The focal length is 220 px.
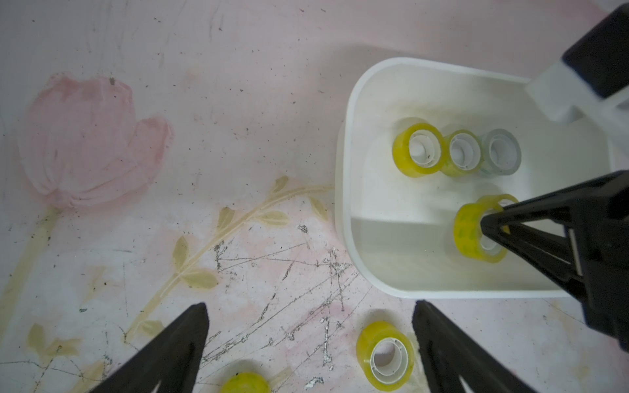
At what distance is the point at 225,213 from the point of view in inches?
7.80

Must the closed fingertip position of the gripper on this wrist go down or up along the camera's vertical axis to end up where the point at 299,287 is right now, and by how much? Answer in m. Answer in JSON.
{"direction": "down", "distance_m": 0.032}

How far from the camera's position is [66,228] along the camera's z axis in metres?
0.177

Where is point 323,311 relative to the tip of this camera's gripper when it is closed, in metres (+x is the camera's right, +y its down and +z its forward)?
(0.012, 0.054, 0.110)

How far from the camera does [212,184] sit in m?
0.198

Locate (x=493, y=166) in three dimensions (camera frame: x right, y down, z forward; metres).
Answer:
(0.186, -0.024, 0.224)

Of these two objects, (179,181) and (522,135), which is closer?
(179,181)

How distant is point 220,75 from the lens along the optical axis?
20.8 centimetres

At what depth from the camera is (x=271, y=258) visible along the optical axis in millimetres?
201

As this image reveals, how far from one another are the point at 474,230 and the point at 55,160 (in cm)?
34.6

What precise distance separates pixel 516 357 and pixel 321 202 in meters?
0.261

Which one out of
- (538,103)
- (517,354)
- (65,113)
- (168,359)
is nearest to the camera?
(168,359)

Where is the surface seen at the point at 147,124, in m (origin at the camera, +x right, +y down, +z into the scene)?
(-0.143, -0.055, 0.194)

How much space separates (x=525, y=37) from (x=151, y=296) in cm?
48.6

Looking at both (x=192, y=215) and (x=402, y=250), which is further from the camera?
(x=402, y=250)

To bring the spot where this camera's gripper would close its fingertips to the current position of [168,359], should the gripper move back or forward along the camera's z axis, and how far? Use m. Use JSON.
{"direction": "back", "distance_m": 0.023}

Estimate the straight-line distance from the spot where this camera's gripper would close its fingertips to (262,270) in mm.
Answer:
114

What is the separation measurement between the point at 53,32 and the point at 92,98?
0.200ft

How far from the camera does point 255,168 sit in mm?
206

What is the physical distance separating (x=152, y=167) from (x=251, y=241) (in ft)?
0.340

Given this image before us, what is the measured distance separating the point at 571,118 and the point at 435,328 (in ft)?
0.451

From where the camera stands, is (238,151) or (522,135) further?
(522,135)

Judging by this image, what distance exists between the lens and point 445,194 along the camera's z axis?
0.765 ft

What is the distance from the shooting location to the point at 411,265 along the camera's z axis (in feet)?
0.705

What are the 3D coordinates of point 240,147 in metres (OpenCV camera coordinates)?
(-0.065, -0.038, 0.205)

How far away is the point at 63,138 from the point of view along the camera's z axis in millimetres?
182

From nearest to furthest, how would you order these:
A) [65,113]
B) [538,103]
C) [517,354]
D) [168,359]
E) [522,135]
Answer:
[168,359]
[538,103]
[65,113]
[517,354]
[522,135]
